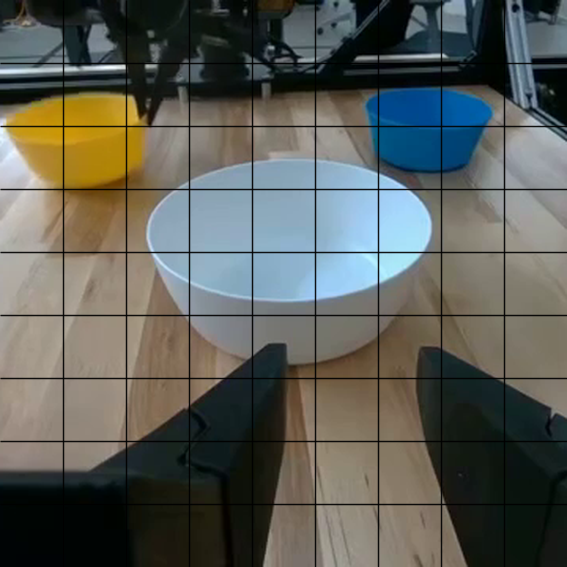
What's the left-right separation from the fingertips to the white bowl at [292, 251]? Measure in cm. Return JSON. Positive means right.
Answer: {"right_cm": -2.4}
